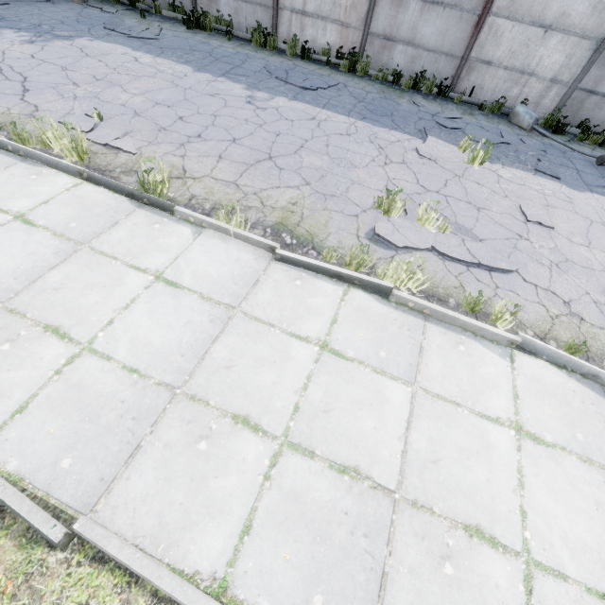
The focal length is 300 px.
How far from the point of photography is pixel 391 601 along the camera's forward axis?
2.00m

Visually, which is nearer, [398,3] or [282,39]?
[398,3]

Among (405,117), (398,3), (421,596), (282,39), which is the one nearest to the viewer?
(421,596)

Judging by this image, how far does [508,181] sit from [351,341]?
220 inches

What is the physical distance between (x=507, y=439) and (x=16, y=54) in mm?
11360

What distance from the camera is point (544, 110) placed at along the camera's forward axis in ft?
29.3

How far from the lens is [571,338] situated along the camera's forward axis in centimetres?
371

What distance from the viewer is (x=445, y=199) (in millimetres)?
5387

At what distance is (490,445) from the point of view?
9.01ft

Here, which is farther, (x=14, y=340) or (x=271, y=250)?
(x=271, y=250)

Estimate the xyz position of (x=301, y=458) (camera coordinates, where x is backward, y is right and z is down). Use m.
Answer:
(-2.46, -0.01, 1.27)

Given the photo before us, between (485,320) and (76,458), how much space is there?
4281 mm

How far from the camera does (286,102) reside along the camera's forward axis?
23.6 ft

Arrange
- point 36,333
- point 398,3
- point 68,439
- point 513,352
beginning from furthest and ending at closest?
point 398,3 > point 513,352 > point 36,333 > point 68,439

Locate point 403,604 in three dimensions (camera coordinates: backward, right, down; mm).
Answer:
(-2002, 666, 1999)

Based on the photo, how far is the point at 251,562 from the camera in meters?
2.03

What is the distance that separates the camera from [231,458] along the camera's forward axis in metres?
2.39

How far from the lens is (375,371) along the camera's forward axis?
120 inches

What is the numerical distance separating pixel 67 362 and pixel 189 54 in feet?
30.9

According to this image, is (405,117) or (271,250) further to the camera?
(405,117)

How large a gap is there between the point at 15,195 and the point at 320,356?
4.43m

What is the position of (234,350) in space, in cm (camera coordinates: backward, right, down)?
(-298, -67, 47)

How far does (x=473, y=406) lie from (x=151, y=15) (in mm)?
14818
